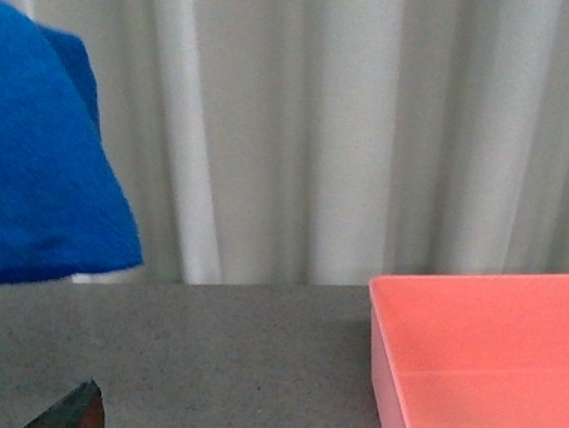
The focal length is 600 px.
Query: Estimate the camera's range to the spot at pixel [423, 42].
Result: 621mm
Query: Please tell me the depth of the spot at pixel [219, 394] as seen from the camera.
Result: 540mm
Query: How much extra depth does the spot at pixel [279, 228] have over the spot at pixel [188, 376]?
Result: 166mm
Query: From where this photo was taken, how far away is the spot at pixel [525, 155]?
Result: 630mm
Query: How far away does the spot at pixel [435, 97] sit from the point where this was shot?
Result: 656mm
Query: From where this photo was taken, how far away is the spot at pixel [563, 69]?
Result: 611mm
